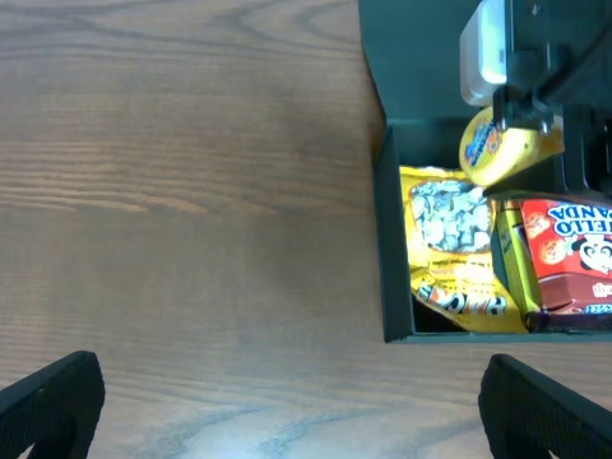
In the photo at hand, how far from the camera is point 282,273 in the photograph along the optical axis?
39.7 centimetres

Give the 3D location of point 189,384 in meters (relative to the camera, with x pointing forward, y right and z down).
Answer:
(0.363, -0.104, 0.138)

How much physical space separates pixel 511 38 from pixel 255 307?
0.29 m

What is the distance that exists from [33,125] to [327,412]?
1.411 feet

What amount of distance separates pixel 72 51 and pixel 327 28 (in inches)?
12.01

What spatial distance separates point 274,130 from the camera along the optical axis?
0.45m

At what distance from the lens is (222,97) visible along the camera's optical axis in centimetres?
45.9

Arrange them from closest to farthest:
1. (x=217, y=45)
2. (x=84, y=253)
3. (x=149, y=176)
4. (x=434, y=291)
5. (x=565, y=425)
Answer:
(x=565, y=425)
(x=434, y=291)
(x=84, y=253)
(x=149, y=176)
(x=217, y=45)

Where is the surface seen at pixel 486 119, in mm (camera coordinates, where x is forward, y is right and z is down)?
(277, 119, -73)

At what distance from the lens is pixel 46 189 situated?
1.376 feet

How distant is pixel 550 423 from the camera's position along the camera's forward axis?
0.07 metres

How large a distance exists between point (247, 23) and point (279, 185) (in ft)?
0.72

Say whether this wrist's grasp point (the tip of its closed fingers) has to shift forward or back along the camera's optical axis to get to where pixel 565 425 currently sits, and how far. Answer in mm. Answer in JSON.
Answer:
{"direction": "back", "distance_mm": 26}

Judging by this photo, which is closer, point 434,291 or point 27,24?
point 434,291

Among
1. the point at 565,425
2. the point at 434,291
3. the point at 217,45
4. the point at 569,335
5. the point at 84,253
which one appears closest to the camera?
the point at 565,425

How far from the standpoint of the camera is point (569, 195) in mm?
209

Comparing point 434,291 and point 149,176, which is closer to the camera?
point 434,291

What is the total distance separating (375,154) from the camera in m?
0.44

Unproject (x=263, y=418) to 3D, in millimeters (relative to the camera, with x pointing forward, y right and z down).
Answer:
(356, -37, 164)

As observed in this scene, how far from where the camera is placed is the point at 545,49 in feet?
0.55

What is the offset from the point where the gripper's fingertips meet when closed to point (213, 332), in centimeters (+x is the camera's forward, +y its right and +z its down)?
(28.3, -8.1, 6.1)

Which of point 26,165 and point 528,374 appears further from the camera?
point 26,165

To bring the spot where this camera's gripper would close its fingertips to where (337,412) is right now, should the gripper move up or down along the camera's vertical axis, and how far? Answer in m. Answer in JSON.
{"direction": "down", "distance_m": 0.125}

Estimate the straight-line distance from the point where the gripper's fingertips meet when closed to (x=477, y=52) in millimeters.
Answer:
158

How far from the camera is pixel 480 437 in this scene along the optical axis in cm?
35.6

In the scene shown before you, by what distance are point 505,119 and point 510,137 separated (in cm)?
6.7

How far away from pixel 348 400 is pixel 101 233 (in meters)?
0.29
